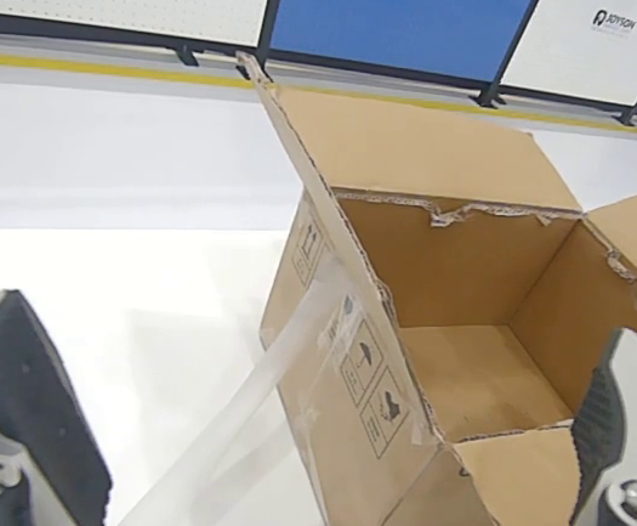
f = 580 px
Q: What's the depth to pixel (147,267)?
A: ~57.1 cm
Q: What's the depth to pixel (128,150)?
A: ~193.2 cm
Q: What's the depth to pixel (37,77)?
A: ~213.6 cm
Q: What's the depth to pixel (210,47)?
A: ~256.0 cm
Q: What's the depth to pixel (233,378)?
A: ~49.2 cm
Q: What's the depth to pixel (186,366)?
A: ~48.8 cm
